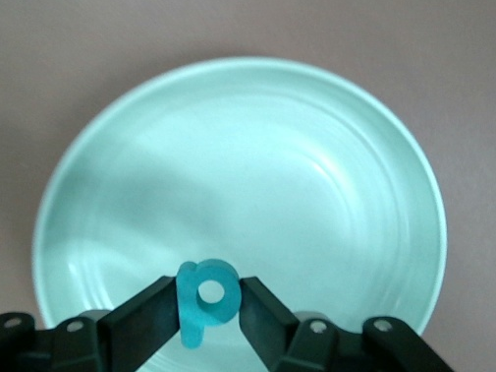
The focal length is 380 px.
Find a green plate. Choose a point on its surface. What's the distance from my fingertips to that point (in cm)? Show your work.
Where the fingertips would meet: pixel (213, 291), depth ≈ 16.4 cm
Green plate: pixel (262, 165), depth ≈ 19.4 cm
Ahead = object depth - fingertip depth = 19.4 - 16.4 = 3.0 cm
Right of the fingertips ≈ 2.3 cm
Down from the fingertips ≈ -5.3 cm
Distance = sqrt(ahead^2 + right^2 + down^2) = sqrt(3.0^2 + 2.3^2 + (-5.3)^2) = 6.5 cm
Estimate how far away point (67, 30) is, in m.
0.18
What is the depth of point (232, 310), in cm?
14.3
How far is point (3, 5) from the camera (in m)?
0.18
